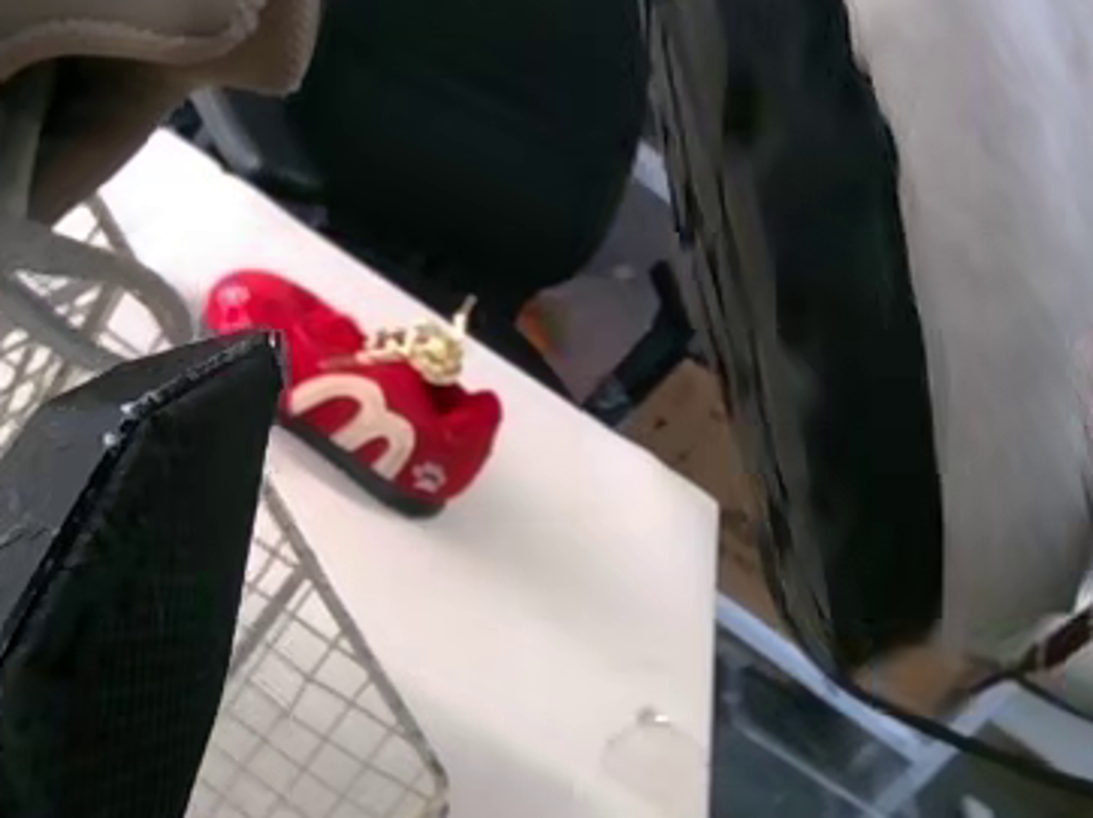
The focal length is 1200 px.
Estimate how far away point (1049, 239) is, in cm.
8.9
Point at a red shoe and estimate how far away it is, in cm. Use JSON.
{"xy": [378, 402], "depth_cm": 56.6}
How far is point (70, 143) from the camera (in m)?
0.190
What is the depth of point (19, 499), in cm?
6.8
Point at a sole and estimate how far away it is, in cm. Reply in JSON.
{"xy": [780, 158], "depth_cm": 9.0}
